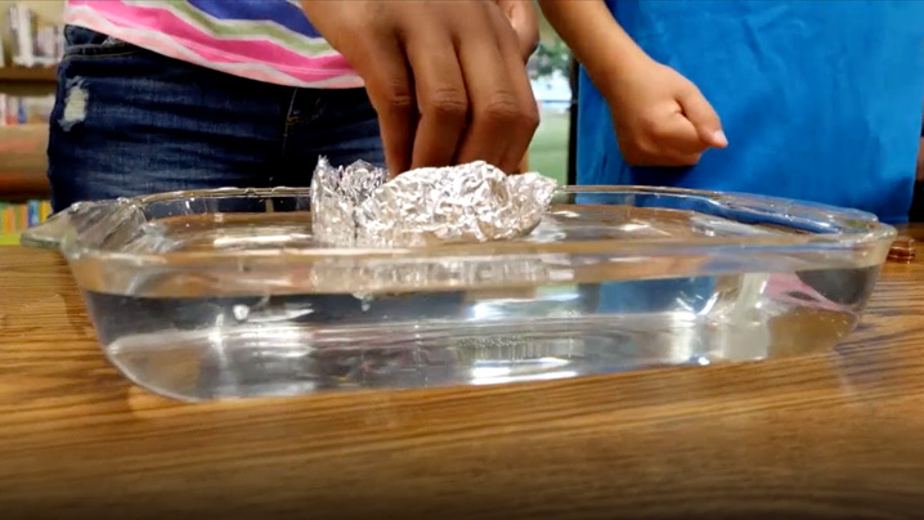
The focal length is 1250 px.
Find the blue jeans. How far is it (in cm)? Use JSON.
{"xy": [189, 126], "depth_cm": 89.1}
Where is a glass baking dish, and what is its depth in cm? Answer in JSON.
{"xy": [461, 296], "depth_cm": 53.0}
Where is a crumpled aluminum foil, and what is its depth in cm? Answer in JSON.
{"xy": [425, 205], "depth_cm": 62.2}
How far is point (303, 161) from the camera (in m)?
0.935
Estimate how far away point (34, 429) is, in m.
0.500
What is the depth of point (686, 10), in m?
0.972
